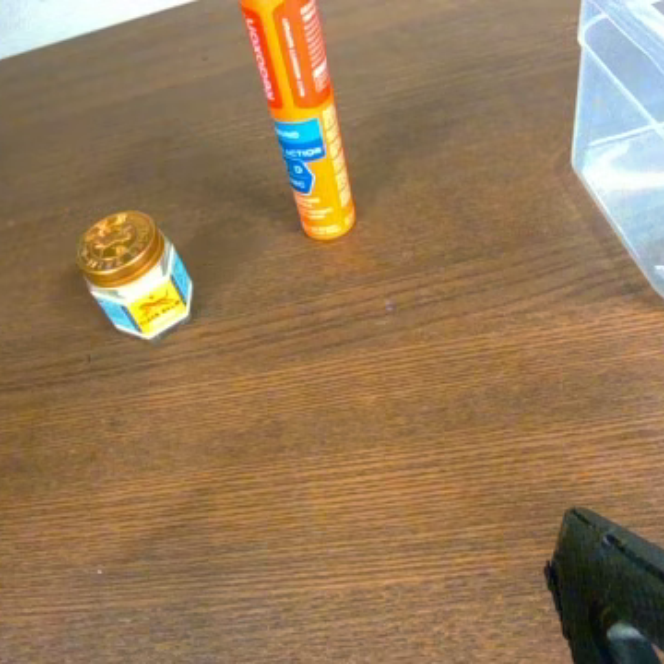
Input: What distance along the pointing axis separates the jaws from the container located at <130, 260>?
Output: 178mm.
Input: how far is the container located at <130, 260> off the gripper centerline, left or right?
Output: 61mm left.
